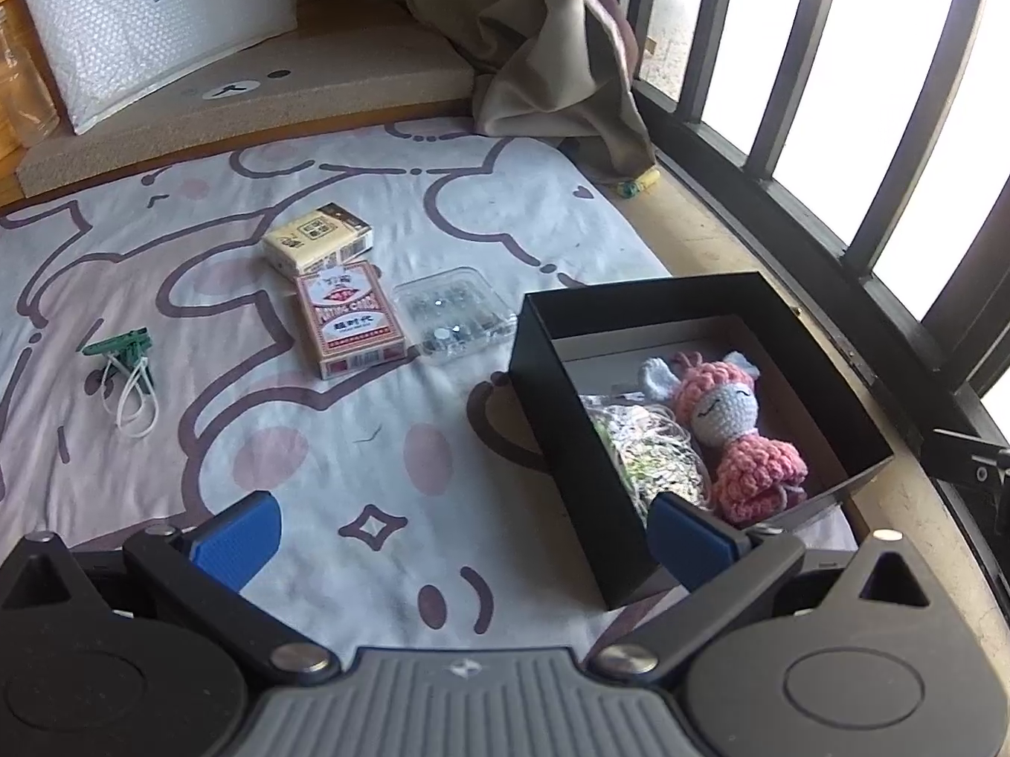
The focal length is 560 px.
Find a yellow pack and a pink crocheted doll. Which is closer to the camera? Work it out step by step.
Yellow pack: pixel (317, 238), depth ≈ 41.3 cm
Pink crocheted doll: pixel (737, 427), depth ≈ 30.6 cm
Compare the depths: 30.6 < 41.3
Answer: pink crocheted doll
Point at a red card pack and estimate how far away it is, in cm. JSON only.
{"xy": [350, 316], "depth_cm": 37.2}
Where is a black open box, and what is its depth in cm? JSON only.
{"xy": [544, 379], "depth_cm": 31.1}
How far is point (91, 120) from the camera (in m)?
0.496
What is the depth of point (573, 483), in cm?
29.4
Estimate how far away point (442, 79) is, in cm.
58.1
